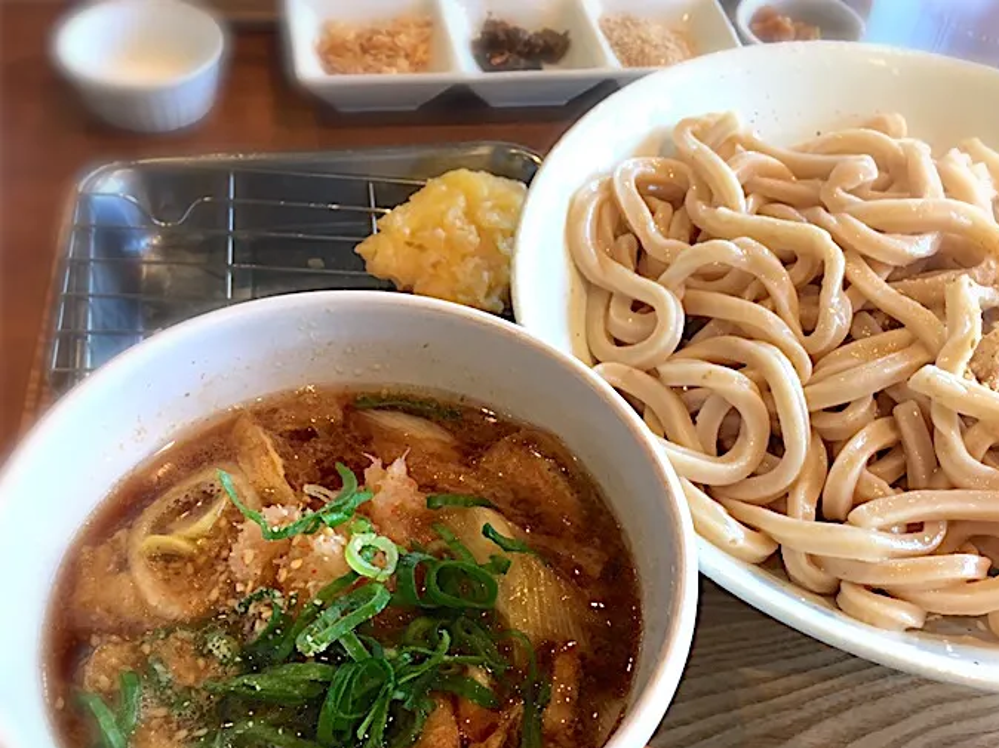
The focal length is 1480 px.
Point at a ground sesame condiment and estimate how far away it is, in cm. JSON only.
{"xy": [645, 42], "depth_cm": 57.0}
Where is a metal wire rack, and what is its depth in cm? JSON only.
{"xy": [226, 236], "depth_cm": 44.6}
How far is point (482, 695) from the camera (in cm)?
30.5
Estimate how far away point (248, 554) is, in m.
0.310
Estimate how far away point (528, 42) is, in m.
0.562
